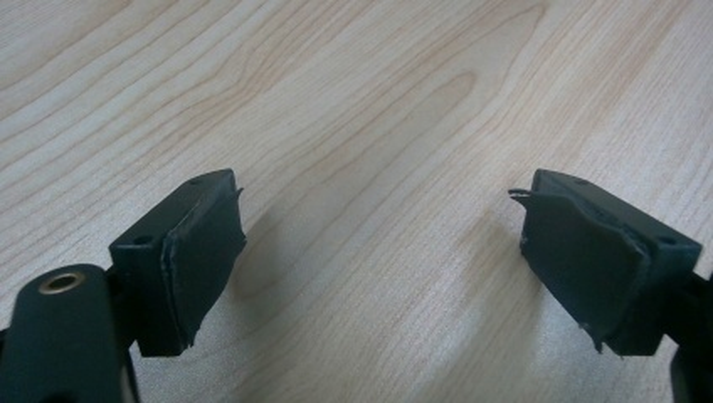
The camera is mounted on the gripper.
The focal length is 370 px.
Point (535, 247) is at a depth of 0.089 meters.
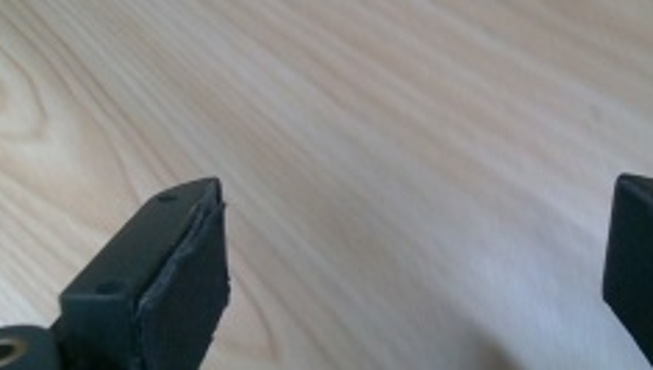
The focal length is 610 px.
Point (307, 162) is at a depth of 0.147 meters.
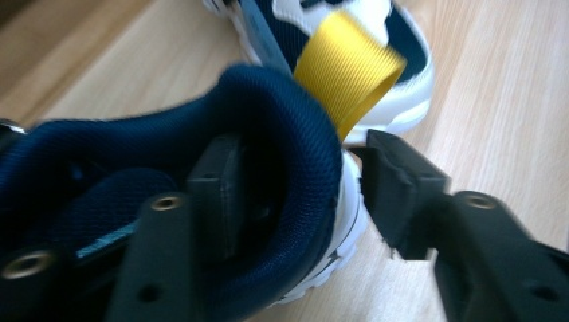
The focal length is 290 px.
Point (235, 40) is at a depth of 0.209 meters.
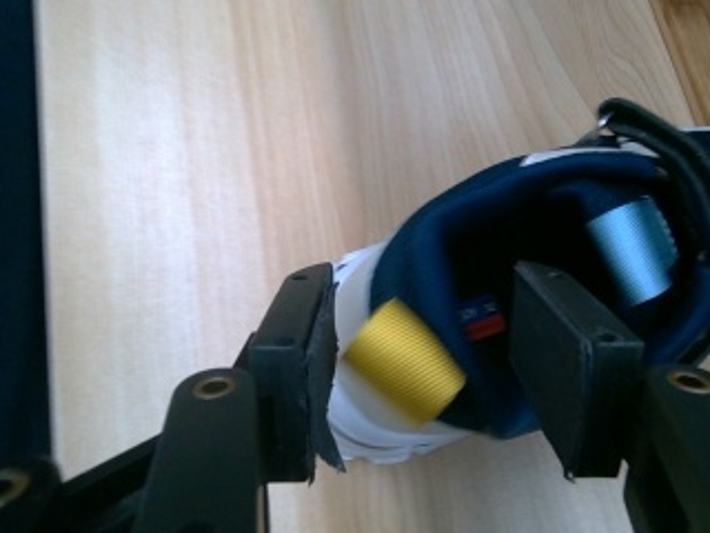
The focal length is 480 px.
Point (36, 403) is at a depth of 0.243 meters.
